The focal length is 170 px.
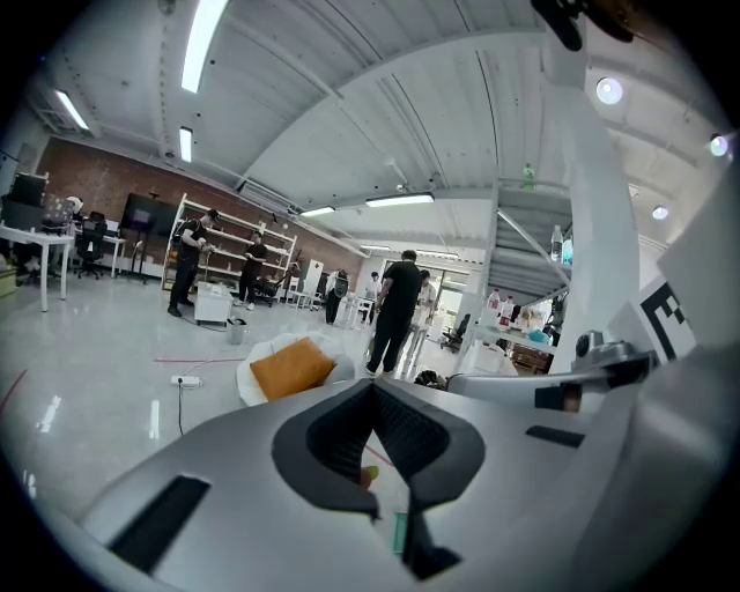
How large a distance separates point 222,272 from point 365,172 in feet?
12.46

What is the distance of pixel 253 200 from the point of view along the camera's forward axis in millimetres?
3775

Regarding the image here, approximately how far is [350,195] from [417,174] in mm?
1635

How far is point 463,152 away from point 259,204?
15.479ft

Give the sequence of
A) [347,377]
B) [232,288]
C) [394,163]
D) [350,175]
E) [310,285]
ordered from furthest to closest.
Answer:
[310,285] > [232,288] > [350,175] > [394,163] > [347,377]

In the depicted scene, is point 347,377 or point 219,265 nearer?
point 347,377

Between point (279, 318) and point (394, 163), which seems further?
point (279, 318)

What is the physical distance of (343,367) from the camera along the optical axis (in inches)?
47.35

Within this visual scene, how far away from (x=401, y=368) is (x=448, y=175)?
9.531 ft

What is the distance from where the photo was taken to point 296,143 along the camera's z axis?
78.41 inches

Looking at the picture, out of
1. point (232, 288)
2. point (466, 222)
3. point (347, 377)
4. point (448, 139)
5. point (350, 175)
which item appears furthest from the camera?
point (232, 288)

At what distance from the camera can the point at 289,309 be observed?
434.4 cm

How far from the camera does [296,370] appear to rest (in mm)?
1066

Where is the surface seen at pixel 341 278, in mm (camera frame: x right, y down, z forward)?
(-622, -368, 3834)

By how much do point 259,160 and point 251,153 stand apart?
351 millimetres

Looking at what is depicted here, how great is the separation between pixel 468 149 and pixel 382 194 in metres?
1.81

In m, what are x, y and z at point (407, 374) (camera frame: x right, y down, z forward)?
(0.565, 1.187, 2.435)

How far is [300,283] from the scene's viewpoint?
16.800 ft

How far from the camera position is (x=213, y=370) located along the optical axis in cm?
116.7

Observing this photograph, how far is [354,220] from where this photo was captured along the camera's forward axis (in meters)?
4.58

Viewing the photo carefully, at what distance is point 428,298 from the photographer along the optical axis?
3.10 metres

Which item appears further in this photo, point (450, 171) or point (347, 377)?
point (450, 171)

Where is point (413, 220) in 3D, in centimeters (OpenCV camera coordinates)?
(98.7, -168.3, 370.3)
